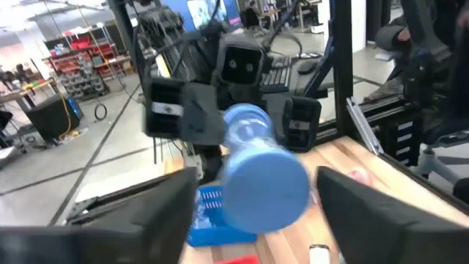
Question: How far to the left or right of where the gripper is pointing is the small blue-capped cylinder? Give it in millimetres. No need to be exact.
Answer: right by 2 mm

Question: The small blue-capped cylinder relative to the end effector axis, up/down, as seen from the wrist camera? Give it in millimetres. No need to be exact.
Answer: up by 4 mm

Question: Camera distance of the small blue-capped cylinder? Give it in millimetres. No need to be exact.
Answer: roughly 102 mm

